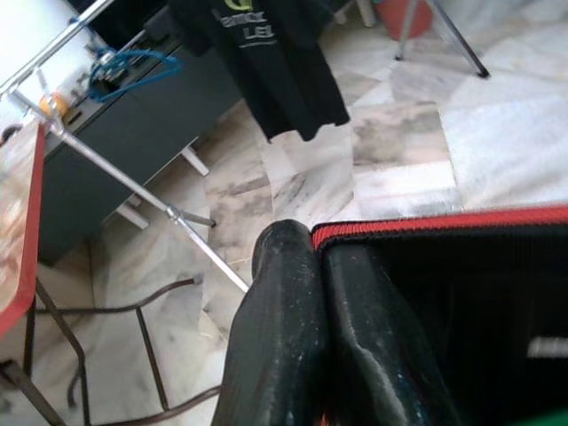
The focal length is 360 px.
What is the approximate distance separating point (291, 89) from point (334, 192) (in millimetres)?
373

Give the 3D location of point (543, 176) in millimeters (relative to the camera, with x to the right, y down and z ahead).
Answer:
(648, -88, 899)

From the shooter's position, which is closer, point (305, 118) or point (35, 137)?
point (35, 137)

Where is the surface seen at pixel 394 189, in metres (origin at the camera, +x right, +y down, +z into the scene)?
(0.329, -0.066, 1.098)

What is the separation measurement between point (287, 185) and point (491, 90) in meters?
0.743

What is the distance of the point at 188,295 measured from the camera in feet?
4.233

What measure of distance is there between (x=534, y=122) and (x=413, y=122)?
349 mm

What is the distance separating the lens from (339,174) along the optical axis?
125.6cm

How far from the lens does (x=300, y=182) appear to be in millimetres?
1341

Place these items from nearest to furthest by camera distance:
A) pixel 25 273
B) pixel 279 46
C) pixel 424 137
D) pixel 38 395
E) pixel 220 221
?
pixel 25 273 < pixel 38 395 < pixel 279 46 < pixel 424 137 < pixel 220 221

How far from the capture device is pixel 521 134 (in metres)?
0.992

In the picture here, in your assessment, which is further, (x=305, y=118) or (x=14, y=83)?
(x=305, y=118)

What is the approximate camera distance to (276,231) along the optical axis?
86 mm

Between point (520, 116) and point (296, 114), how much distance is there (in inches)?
25.52

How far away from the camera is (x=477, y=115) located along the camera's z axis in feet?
3.612

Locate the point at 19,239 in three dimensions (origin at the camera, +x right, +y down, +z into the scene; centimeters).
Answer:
(-38.9, 4.1, 51.9)

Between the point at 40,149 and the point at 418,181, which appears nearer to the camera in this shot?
the point at 40,149

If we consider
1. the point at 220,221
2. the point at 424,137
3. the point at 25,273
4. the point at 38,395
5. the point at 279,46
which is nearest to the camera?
the point at 25,273

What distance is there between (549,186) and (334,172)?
628mm

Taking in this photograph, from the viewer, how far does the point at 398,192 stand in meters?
1.086

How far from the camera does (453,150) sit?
107.0 cm

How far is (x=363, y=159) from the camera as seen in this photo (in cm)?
123.9

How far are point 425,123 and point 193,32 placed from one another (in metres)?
0.774
